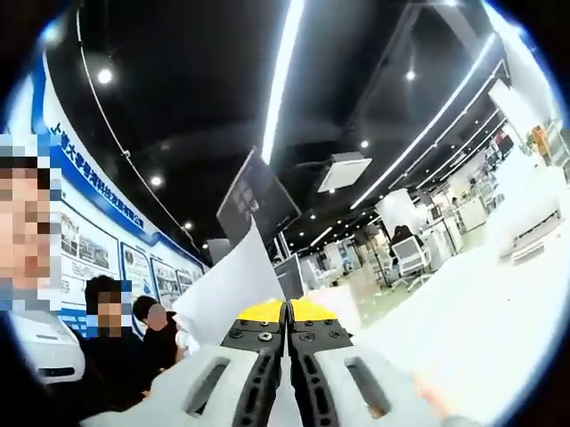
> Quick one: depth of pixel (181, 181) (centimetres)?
I'd estimate 250.2 centimetres.
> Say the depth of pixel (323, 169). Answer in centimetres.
327.5 centimetres from the camera.
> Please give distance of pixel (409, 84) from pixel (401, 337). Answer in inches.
Straight line: 131.7 inches.
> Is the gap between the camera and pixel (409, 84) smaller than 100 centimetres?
No.
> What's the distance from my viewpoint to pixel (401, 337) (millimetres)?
Roughly 364 millimetres.
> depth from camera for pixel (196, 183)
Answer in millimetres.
Its depth is about 2683 millimetres.
